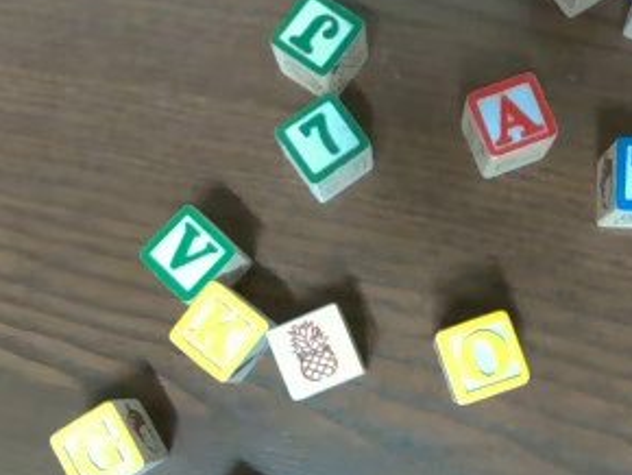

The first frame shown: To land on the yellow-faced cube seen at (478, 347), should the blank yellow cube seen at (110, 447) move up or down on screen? Up.
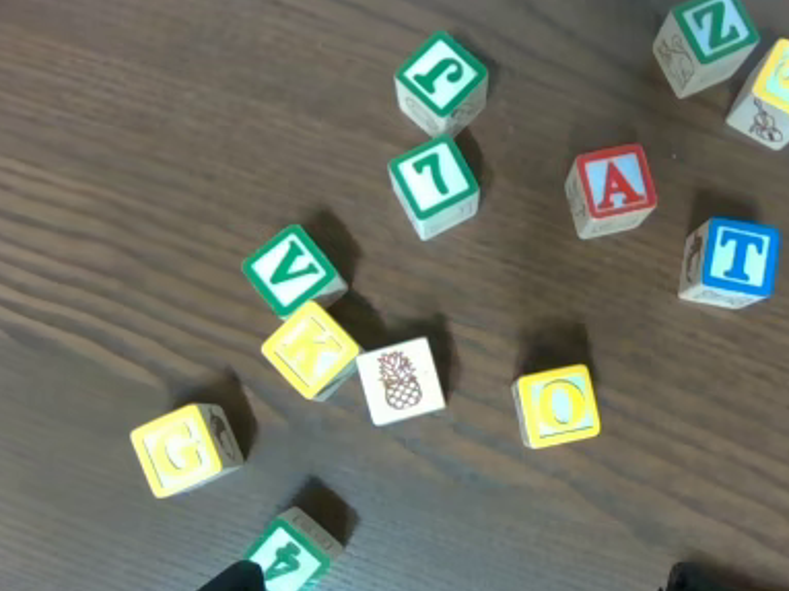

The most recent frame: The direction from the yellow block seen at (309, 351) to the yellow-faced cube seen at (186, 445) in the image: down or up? Down.
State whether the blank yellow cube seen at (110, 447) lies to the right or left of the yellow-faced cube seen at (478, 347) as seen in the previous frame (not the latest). Left.
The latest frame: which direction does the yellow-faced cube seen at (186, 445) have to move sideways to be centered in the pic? Right.
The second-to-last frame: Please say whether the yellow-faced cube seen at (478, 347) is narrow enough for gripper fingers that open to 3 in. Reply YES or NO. YES.
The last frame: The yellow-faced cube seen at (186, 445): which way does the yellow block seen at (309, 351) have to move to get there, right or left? Left.
